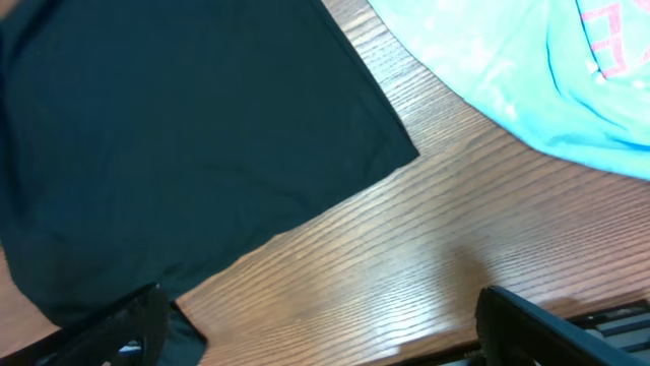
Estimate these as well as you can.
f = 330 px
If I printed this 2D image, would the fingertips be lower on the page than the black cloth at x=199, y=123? Yes.
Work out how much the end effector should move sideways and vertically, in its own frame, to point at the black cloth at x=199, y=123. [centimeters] The gripper should go 15.2 centimetres left and 3.1 centimetres down.
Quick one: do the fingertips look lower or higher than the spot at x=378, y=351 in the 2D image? The fingertips are higher in the 2D image.
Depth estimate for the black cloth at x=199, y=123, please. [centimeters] It's about 40.1 centimetres away.
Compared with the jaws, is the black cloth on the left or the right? Left, judging by the image.
